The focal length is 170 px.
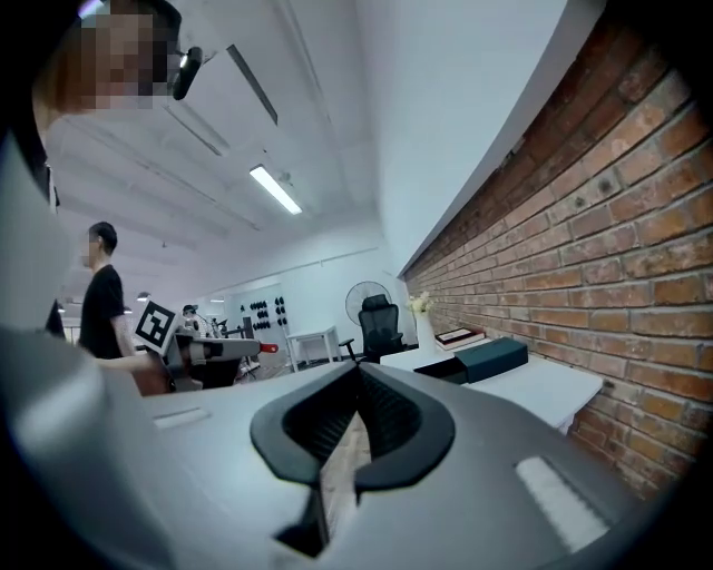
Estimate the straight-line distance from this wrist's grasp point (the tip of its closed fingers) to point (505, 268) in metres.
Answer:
0.771

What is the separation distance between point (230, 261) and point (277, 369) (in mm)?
3166

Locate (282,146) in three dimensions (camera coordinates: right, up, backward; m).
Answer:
(-1.056, 1.873, -1.819)

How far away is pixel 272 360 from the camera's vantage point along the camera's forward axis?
3714 millimetres

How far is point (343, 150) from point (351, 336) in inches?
129.84

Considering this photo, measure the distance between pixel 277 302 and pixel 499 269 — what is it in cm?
414.6

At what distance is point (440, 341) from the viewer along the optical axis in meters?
0.865

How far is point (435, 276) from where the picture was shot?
58.26 inches

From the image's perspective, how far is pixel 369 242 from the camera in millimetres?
3498

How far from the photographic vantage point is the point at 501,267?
0.585m

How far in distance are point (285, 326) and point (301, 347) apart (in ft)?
2.209

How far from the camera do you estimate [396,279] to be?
3.312 meters

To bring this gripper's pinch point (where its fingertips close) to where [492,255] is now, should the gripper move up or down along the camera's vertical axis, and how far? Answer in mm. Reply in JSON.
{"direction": "up", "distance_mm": 172}

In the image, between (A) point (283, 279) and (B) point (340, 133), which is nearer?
(B) point (340, 133)

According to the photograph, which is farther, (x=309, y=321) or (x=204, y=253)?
(x=204, y=253)

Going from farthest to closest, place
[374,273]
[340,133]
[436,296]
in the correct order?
[374,273] → [340,133] → [436,296]

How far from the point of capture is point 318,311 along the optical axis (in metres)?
3.542

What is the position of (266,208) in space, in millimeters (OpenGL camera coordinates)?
(-2038, 1624, -3264)

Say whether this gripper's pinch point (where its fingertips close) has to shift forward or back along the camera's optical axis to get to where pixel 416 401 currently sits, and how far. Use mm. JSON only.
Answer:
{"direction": "back", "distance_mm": 45}

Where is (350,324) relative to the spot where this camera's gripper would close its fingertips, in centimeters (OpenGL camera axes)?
(-17.2, -83.1, -329.9)

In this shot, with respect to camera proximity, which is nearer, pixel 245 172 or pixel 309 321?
pixel 245 172

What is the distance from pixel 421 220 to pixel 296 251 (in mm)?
3246

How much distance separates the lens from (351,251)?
11.593 ft

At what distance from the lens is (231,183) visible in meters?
2.229

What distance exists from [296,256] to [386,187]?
2576mm

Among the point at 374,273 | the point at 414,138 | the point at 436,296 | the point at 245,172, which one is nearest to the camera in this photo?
the point at 414,138

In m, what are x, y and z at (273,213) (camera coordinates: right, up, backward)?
(-1.990, 1.605, -3.497)
